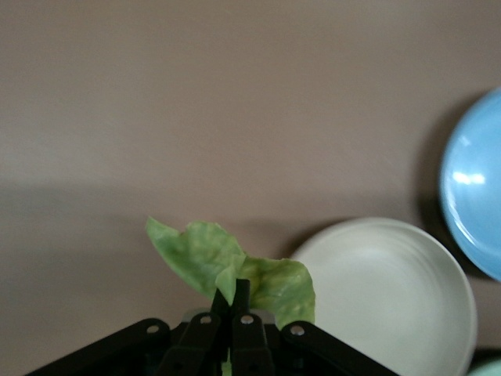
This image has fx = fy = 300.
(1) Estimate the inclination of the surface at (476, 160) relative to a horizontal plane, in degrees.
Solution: 3 deg
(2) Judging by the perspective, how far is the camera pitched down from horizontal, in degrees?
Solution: 86 deg
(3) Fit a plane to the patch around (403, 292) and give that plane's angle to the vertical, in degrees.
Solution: 82 deg
